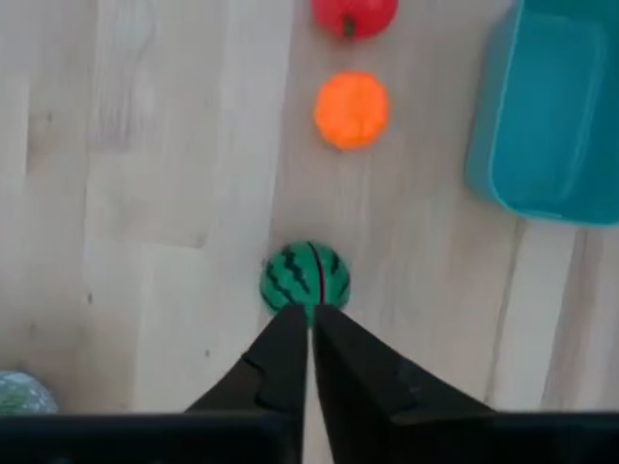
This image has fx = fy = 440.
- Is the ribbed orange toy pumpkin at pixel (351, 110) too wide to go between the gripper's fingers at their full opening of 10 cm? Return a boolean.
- false
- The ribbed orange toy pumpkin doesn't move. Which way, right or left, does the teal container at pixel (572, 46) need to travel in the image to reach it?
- left
